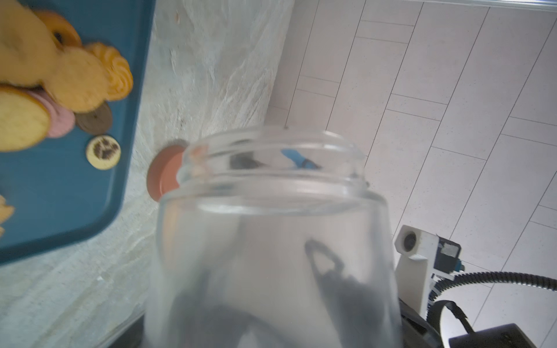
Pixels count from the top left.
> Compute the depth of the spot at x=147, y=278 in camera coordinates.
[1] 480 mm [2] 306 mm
[2] 306 mm
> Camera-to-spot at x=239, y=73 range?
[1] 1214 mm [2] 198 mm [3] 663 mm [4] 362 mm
[4] 362 mm
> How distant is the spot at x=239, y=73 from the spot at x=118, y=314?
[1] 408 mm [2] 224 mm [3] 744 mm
[1] 408 mm
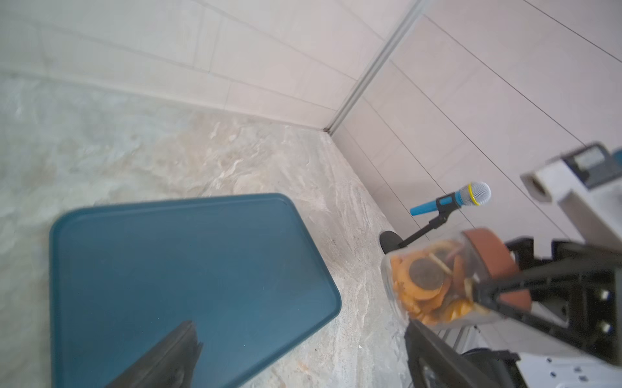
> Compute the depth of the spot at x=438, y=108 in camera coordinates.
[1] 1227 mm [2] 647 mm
[2] 647 mm
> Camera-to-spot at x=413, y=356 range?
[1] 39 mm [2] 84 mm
[2] 84 mm
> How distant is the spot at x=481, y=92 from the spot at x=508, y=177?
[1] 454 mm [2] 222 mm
[2] 222 mm
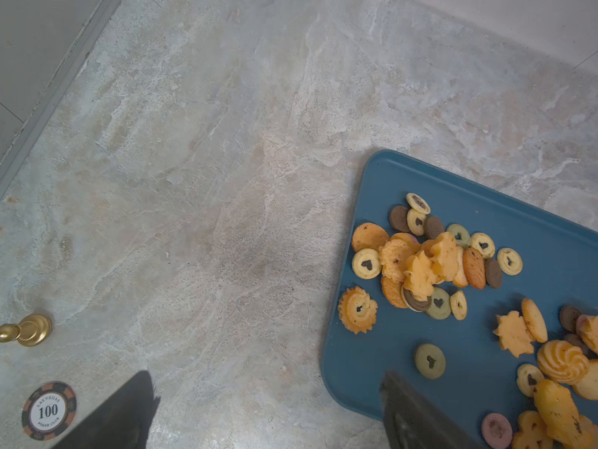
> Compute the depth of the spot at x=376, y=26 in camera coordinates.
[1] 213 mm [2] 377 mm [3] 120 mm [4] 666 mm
[2] 377 mm
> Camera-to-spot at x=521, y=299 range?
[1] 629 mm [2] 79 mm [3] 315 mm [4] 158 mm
[3] 315 mm
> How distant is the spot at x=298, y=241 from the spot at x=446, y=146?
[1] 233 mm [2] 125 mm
[1] 233 mm
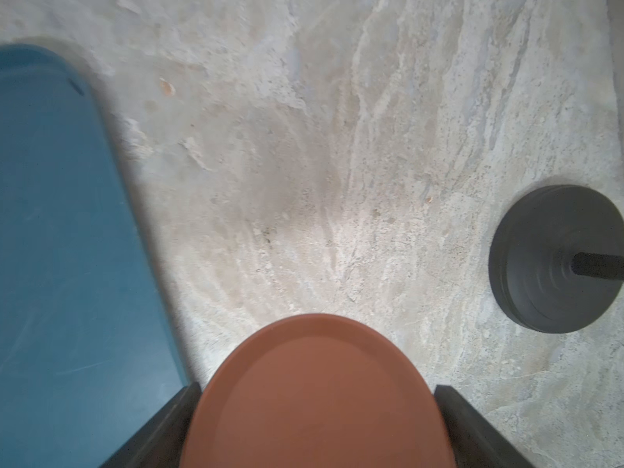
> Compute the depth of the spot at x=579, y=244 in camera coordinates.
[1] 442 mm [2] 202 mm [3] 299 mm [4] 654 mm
[2] 202 mm
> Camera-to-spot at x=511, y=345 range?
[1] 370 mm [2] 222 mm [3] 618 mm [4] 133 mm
[2] 222 mm
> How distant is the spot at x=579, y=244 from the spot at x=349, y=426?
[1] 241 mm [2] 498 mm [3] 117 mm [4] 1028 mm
[1] 241 mm
